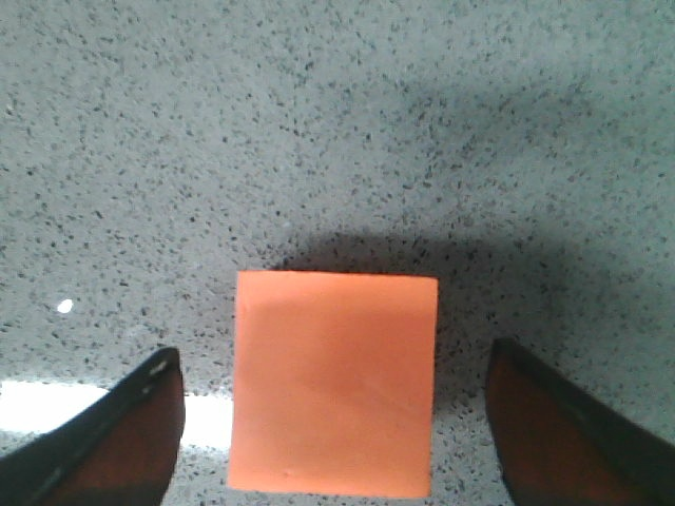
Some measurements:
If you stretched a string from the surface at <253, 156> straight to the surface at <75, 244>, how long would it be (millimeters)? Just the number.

81

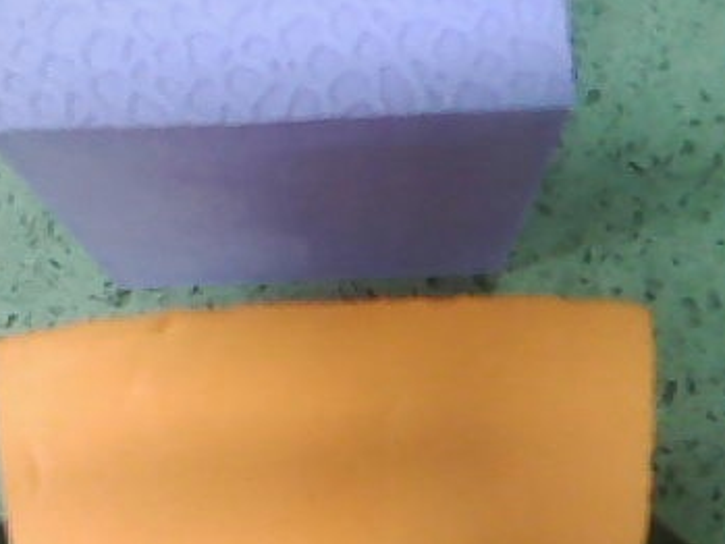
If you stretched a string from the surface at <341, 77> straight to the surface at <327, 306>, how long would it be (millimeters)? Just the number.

29

